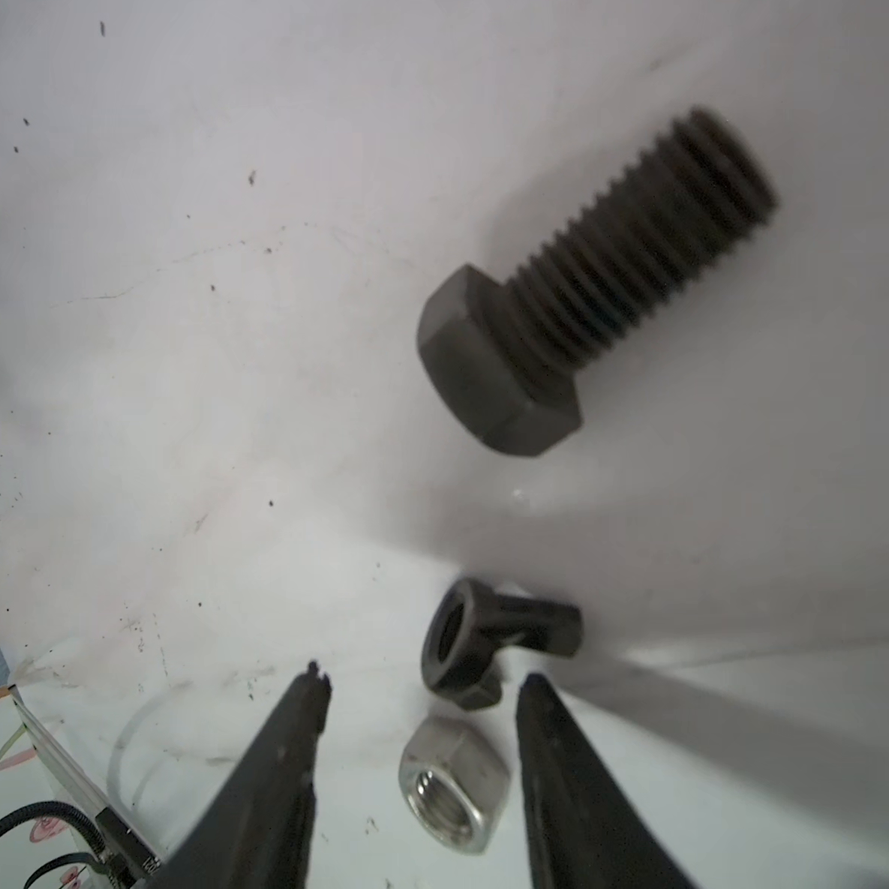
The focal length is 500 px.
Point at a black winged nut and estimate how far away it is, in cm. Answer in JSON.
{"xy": [525, 635], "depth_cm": 8.9}
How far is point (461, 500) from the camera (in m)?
0.100
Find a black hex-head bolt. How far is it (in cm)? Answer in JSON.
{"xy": [585, 301], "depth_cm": 5.8}
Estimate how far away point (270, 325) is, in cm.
11.6
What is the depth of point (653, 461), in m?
0.076
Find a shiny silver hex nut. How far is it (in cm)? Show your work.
Location: (454, 793)
Edge pixels: (429, 833), (478, 728)
Apparent size = √((478 − 429)² + (833 − 728)²) = 116 px
True size ≈ 2.7 cm
Distance = focal length × true size / apparent size = 500 × 2.7 / 116 = 11.6 cm
